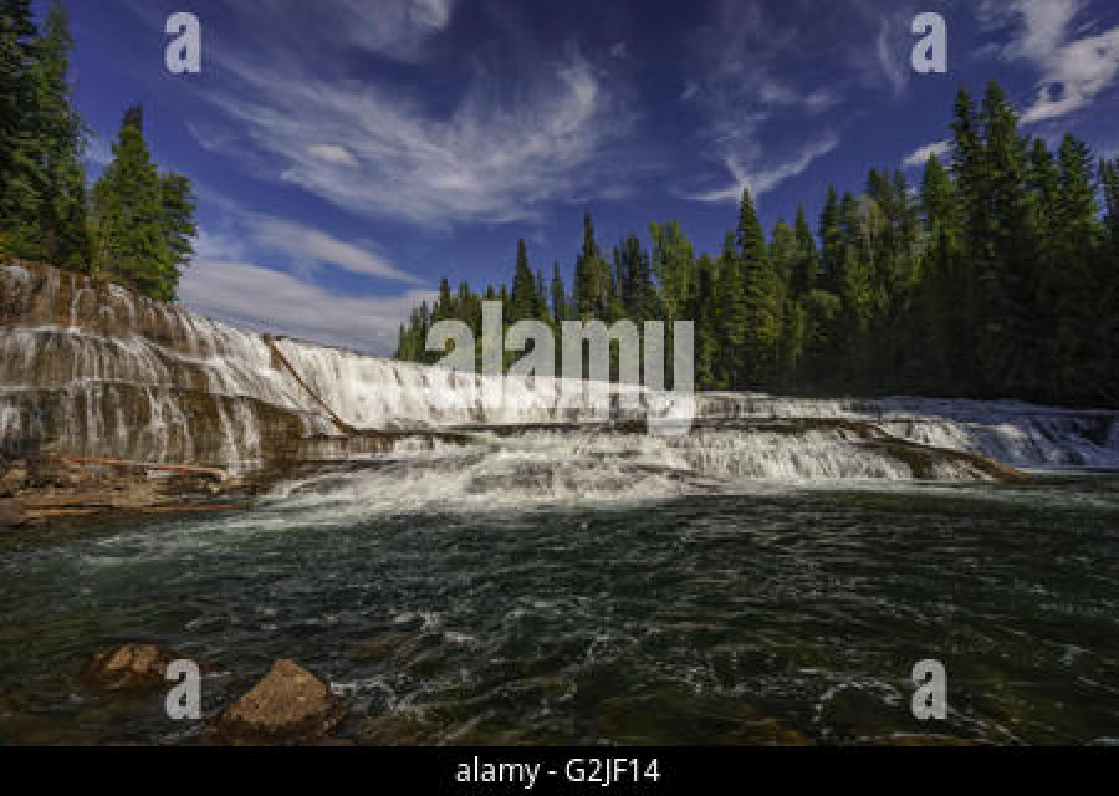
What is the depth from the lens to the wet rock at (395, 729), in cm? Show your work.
Edge pixels: (360, 732), (432, 732)
Actual size parallel to the image plane ≈ 35.6 cm
Size in the image = 432 - 360 = 72 px
Focal length ≈ 470 px
Distance = focal length * actual size / size in the image = 470 * 35.6 / 72 = 232.4 cm
